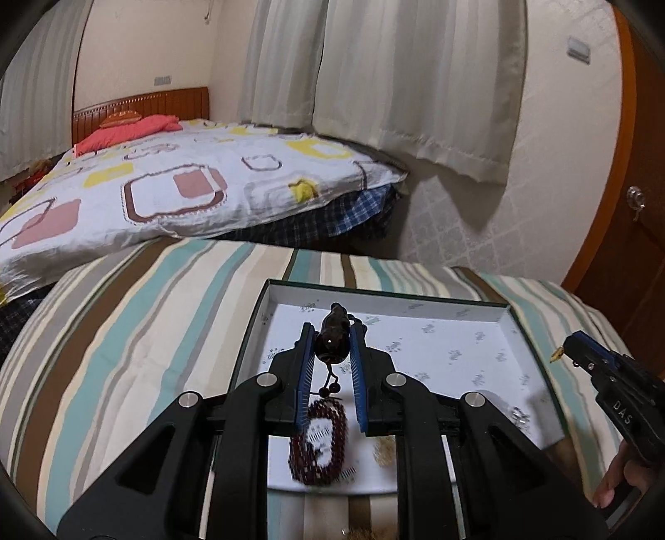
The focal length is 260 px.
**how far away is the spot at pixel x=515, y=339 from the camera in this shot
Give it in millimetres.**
About 270 millimetres.

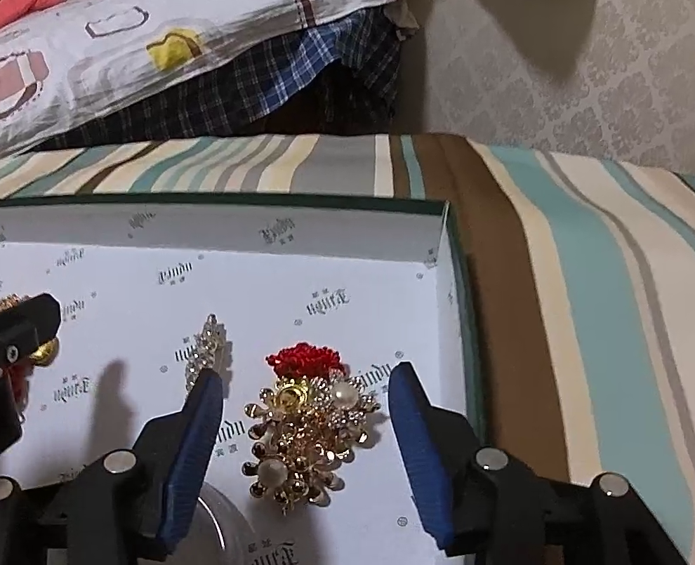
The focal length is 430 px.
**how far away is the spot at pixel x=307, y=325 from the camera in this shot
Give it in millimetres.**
About 177 millimetres.

